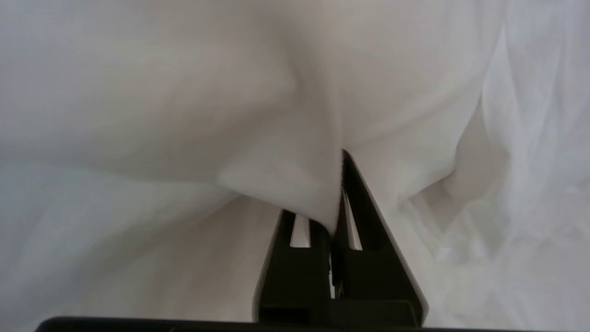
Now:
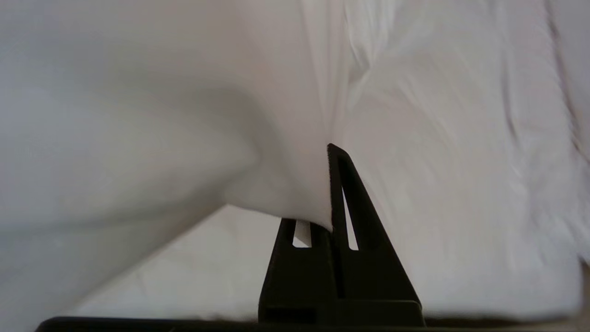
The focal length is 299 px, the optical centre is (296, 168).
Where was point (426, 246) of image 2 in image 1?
out of view
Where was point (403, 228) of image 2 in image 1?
out of view
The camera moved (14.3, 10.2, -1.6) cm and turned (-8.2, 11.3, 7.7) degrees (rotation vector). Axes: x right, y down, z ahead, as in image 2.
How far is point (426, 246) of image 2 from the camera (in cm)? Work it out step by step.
In image 1: out of view, so can't triangulate
Depth by eye ≈ 47.5 cm
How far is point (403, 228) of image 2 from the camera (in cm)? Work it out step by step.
In image 1: out of view, so can't triangulate
Depth by eye ≈ 45.4 cm
